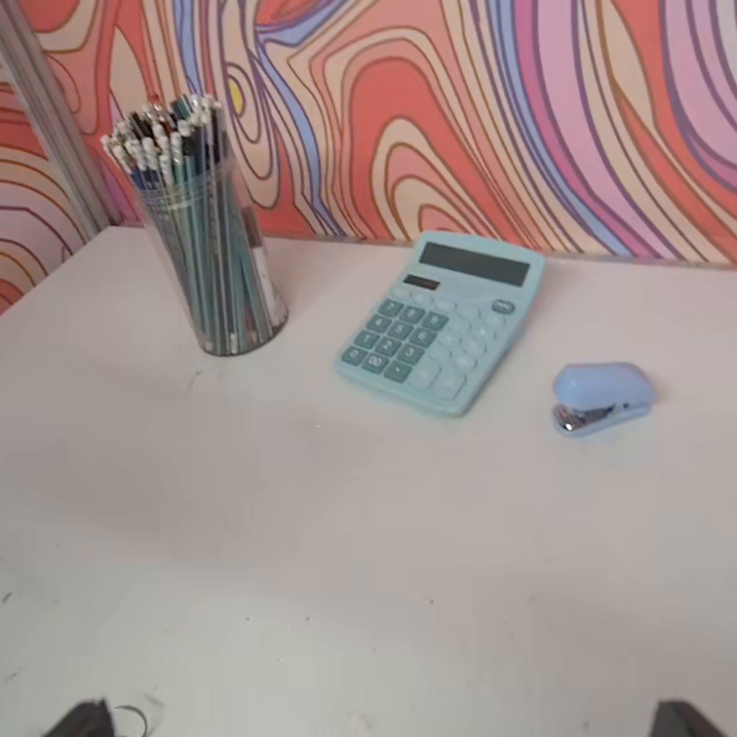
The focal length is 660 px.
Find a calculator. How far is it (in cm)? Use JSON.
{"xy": [432, 340], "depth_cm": 49.5}
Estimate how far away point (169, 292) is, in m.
0.669
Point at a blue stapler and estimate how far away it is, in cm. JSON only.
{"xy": [607, 394], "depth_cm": 41.9}
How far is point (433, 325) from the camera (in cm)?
50.6
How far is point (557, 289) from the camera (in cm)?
54.2
